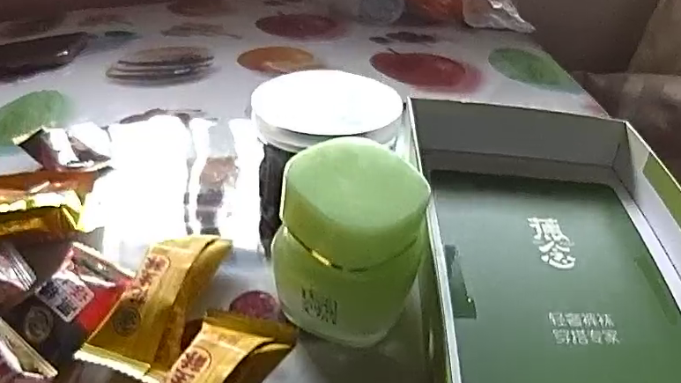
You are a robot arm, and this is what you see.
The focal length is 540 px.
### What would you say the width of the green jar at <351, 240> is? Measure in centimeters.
I'd estimate 5.1 centimeters.

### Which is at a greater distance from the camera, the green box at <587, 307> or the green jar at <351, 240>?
The green box is deeper.

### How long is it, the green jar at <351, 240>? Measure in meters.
About 0.076 meters, I think.

